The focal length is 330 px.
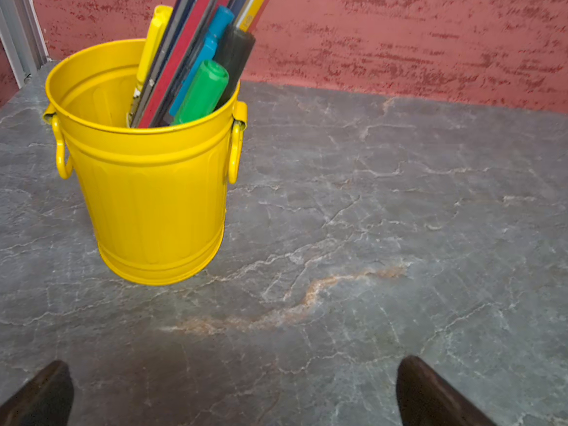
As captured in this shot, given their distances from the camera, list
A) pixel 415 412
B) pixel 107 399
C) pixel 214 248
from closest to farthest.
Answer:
pixel 415 412 < pixel 107 399 < pixel 214 248

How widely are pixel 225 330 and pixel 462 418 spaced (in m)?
0.144

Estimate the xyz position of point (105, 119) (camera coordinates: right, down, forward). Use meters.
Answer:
(-0.114, -0.056, 0.192)

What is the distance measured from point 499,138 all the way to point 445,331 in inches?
10.30

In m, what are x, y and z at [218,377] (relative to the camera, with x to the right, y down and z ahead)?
(-0.038, 0.084, 0.185)

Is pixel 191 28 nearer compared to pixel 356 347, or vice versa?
pixel 191 28

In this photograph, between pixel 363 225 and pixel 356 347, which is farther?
pixel 363 225

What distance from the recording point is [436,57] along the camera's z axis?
0.423 metres

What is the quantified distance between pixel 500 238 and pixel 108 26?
458 mm

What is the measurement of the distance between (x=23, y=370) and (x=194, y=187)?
0.130 metres

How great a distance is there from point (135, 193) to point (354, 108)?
12.01 inches

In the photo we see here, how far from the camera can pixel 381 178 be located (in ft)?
1.060

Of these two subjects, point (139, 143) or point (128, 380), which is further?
point (128, 380)

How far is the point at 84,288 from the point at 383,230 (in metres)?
0.223

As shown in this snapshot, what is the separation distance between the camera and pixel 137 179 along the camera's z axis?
148mm

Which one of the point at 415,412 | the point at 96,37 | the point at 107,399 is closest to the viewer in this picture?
the point at 415,412

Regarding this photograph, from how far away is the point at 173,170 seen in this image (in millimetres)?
150

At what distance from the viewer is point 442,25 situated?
397 millimetres

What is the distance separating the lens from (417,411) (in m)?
0.096

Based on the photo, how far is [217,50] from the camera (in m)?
0.145

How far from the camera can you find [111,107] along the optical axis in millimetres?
192

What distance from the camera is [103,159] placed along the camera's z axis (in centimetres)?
13.9

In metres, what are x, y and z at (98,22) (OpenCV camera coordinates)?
(-0.230, -0.220, 0.362)
